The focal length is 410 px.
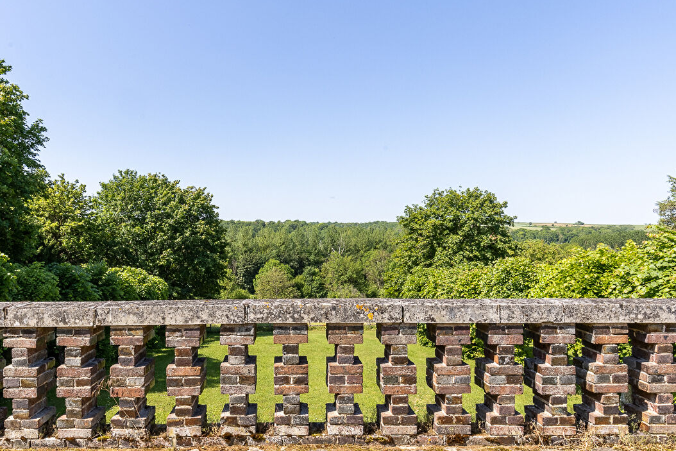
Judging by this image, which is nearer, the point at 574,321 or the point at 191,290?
the point at 574,321

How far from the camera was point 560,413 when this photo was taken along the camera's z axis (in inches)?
112

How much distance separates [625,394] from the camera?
3076mm

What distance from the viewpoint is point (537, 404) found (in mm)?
2932

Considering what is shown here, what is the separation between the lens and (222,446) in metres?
2.50

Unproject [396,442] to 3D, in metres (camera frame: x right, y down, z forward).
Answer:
(0.36, 1.41, 2.68)

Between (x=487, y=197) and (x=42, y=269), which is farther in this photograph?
(x=487, y=197)

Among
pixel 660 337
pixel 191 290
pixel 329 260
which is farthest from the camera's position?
pixel 329 260

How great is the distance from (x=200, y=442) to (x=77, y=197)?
87.2 feet

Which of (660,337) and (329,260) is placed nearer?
(660,337)

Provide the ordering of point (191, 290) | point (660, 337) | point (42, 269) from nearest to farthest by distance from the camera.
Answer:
1. point (660, 337)
2. point (42, 269)
3. point (191, 290)

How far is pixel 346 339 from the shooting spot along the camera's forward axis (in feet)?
8.59

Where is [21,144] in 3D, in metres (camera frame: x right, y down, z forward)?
(-13.35, -3.40, 15.82)

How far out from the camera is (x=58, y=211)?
22.6 metres

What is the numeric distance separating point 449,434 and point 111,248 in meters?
27.2

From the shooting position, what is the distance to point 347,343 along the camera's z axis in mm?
2616

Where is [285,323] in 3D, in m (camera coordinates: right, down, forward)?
(-0.35, 0.62, 2.55)

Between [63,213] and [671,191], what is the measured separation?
1739 inches

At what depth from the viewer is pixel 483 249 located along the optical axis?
28.7m

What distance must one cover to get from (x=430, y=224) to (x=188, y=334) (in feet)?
89.7

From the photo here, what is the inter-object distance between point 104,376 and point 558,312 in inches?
124

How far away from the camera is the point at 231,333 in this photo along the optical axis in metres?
2.53

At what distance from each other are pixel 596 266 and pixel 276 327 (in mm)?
10190
